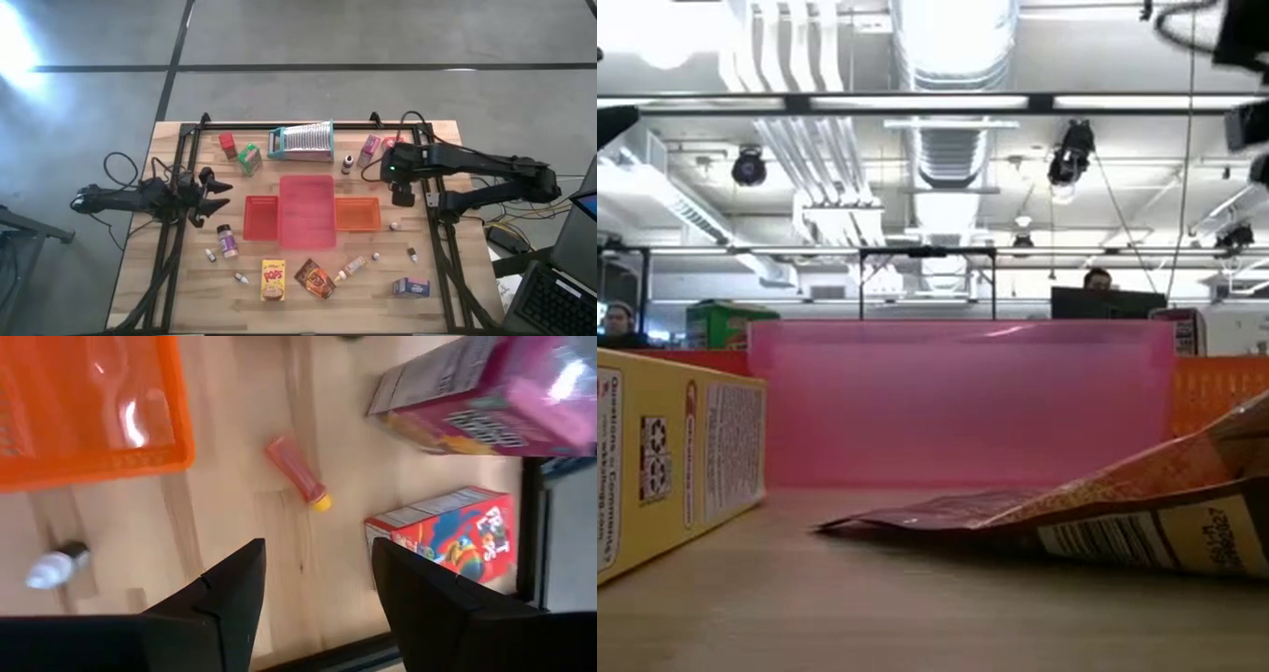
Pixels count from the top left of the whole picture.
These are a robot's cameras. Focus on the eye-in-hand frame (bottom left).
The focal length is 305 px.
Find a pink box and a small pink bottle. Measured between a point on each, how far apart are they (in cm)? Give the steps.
Pink box: at (475, 392), depth ≈ 14.6 cm
Small pink bottle: at (297, 473), depth ≈ 23.2 cm
Offset in the image plane ≈ 9.2 cm
Depth offset = 23.2 - 14.6 = 8.6 cm
Straight-line distance = √(offset in the image plane² + depth offset²) = √(9.2² + 8.6²) = 12.6 cm
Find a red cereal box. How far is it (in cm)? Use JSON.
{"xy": [443, 536], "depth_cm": 23.7}
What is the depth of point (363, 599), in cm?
27.5
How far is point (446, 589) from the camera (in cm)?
6.8
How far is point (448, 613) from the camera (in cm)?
6.3
